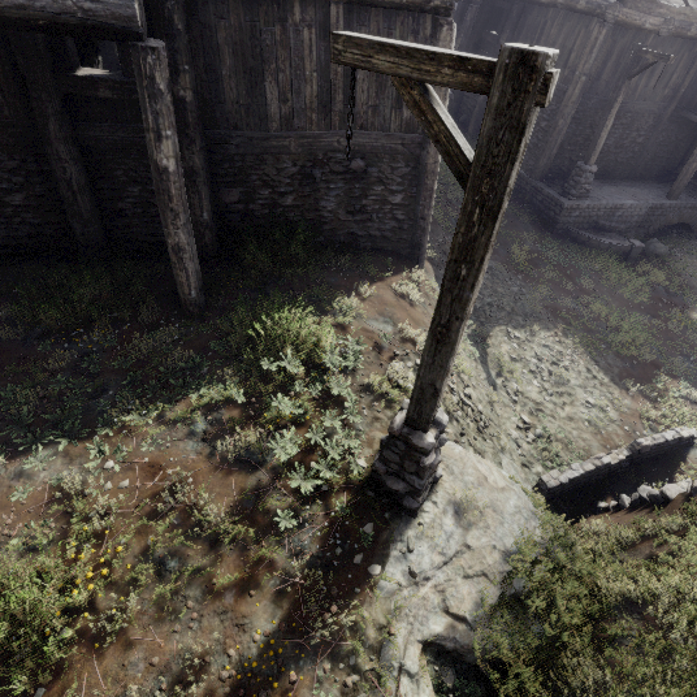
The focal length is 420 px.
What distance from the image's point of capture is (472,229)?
119 inches

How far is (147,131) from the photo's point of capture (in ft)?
18.7

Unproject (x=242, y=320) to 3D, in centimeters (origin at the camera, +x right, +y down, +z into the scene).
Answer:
(-173, -48, 699)

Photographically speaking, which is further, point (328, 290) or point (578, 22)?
point (578, 22)

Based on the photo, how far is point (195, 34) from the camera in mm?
6786

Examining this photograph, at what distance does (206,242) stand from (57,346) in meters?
3.35

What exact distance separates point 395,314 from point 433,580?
4.88m

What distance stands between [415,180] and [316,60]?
3105 mm

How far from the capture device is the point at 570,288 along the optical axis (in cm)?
1311

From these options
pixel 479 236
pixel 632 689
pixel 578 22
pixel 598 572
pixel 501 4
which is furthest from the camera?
pixel 501 4

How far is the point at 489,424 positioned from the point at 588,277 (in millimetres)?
8850

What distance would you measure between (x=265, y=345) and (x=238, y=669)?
4.22 metres

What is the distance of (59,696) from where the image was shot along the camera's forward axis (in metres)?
3.83

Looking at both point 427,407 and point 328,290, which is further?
point 328,290

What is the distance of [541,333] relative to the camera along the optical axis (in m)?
11.6

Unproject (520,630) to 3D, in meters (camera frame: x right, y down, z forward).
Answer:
(1.90, 3.07, 4.63)

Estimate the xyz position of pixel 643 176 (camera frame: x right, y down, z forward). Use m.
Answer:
(13.09, -7.66, 17.35)

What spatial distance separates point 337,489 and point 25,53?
25.8 feet

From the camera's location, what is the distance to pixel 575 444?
365 inches

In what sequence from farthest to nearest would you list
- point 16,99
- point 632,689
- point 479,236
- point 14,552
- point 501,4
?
point 501,4 > point 16,99 > point 14,552 > point 632,689 > point 479,236

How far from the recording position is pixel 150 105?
5.47 metres

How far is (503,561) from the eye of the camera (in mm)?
5003
